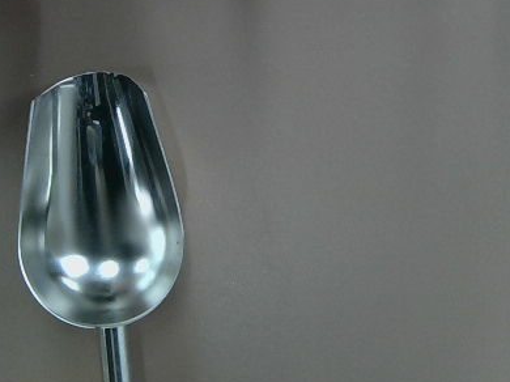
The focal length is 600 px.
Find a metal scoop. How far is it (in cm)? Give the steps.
Location: (100, 209)
Opposite edges: (18, 246), (182, 246)
Apparent size = 182 − 18 = 164 px
True size ≈ 9.6 cm
Depth = focal length × true size / apparent size = 600 × 9.6 / 164 = 35.1 cm
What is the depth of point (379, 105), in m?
0.379
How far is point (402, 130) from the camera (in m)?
0.381
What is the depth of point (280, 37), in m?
0.373
